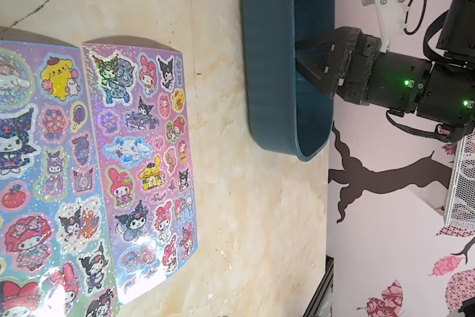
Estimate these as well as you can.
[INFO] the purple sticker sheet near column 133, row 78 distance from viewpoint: 20.4 cm
